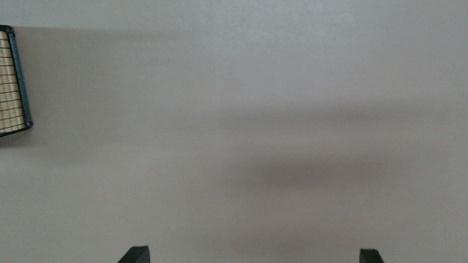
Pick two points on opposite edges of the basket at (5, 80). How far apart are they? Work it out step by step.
Real size ≈ 16.2 cm
Opposite edges: (8, 26), (8, 134)
Size in pixels = 134 − 26 = 108 px
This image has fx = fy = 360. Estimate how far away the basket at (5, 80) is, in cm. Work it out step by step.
Distance = focal length × real size / size in pixels = 360 × 16.2 / 108 = 54.0 cm
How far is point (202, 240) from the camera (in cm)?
59.0
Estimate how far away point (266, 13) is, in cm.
51.1
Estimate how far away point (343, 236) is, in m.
0.579
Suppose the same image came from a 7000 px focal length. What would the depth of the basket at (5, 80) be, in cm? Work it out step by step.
Distance = focal length × real size / size in pixels = 7000 × 16.2 / 108 = 1050.0 cm
